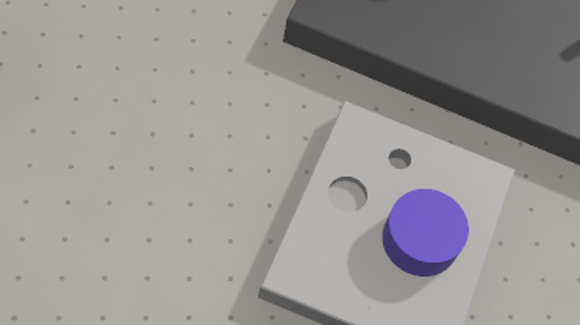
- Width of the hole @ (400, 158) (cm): 0.7
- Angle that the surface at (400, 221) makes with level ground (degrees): 0
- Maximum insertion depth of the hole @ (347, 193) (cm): 0.3
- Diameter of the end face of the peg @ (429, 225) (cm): 2.4
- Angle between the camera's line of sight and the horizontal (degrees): 61
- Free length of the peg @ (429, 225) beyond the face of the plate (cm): 1.1
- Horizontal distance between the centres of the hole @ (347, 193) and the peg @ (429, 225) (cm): 2.6
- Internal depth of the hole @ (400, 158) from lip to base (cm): 0.6
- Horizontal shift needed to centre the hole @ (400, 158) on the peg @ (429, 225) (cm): 2.8
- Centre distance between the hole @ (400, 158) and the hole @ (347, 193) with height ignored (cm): 2.2
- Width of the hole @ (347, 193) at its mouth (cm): 1.2
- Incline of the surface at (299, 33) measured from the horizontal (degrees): 89
